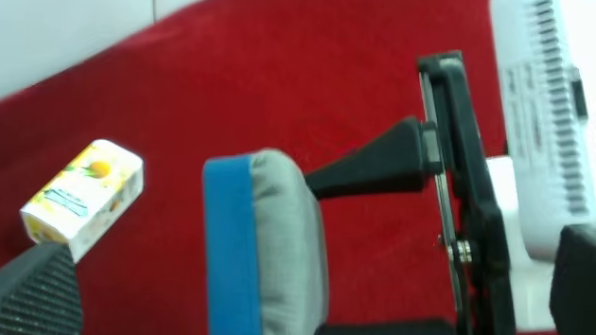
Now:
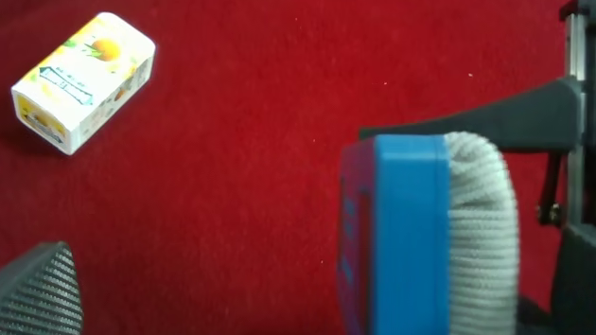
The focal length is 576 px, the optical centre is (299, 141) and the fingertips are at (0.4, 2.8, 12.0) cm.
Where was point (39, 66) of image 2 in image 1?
[43, 190]
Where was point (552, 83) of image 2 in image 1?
[398, 124]
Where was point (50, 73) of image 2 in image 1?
[53, 194]
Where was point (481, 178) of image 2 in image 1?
[270, 176]
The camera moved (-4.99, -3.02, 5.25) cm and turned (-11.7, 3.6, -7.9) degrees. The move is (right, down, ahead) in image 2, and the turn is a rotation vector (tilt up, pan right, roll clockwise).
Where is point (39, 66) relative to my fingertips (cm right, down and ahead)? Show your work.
Match in image 1: (43, 190)
Lens distortion: small
Corrected for the turn = (43, 190) rotated by (11.7, -3.6, 7.9) degrees = (-1, 32)
Parallax in x = -1 - 39 = -40 px
Pixels from centre = -1 - 299 = -300 px
Depth = (focal length * move right - pixels from centre * move ahead) / parallax = (576 * (-4.99) - (-300) * 5.25) / (-40) = (-2874.24 - (-1575)) / (-40) = -1299.24 / (-40) = 32.5 cm
Right of the camera ≈ -14.5 cm
Down from the camera ≈ -4.1 cm
From the fingertips = (right, down, depth) - fingertips = (-14.5, -4.1, 32.5) - (0.4, 2.8, 12.0) = (-14.9, -6.9, 20.5) cm
Between the fingers? no
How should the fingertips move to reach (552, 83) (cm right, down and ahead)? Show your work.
Match in image 1: (398, 124)
Lens distortion: small
Corrected for the turn = (398, 124) rotated by (11.7, -3.6, 7.9) degrees = (373, 17)
Parallax in x = 373 - 552 = -179 px
Pixels from centre = 373 - 299 = 74 px
Depth = (focal length * move right - pixels from centre * move ahead) / parallax = (576 * (-4.99) - 74 * 5.25) / (-179) = (-2874.24 - 388.5) / (-179) = -3262.74 / (-179) = 18.2 cm
Right of the camera = (x - centre x) * depth / focal length = (552 - 299) * 18.2 / 576 = 8.0 cm
Down from the camera = (y - centre y) * depth / focal length = (83 - 141) * 18.2 / 576 = -1.8 cm
From the fingertips = (right, down, depth) - fingertips = (8.0, -1.8, 18.2) - (0.4, 2.8, 12.0) = (7.6, -4.6, 6.2) cm
Between the fingers? no
